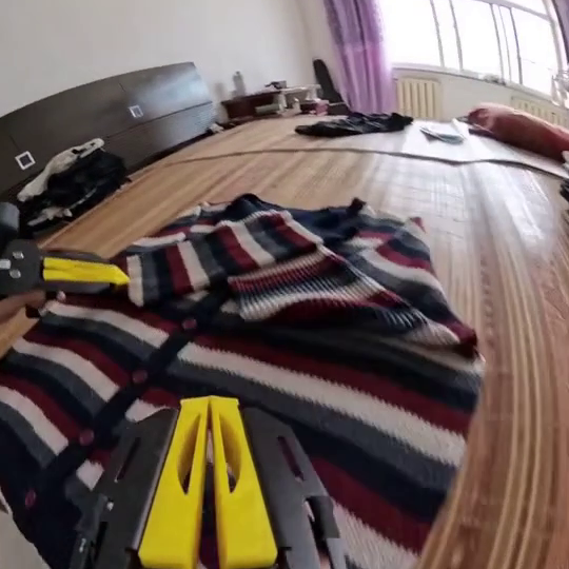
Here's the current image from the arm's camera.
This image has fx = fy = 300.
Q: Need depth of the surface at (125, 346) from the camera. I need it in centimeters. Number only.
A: 35.8
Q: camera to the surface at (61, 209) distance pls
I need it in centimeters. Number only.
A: 97.5
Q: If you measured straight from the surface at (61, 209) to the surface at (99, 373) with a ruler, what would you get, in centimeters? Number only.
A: 101.5
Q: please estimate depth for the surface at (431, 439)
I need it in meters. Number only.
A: 0.227
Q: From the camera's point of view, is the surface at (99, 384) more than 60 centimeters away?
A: Nope.
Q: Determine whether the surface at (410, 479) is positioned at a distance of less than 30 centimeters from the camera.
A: Yep.
